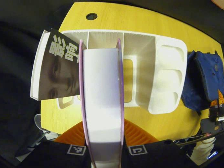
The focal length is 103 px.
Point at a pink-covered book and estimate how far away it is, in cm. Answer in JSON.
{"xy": [102, 101], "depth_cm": 9.8}
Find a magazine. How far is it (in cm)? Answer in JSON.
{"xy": [59, 68], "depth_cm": 21.2}
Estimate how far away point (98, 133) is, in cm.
9.3
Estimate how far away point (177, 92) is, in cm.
24.4
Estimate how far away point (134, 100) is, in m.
0.41
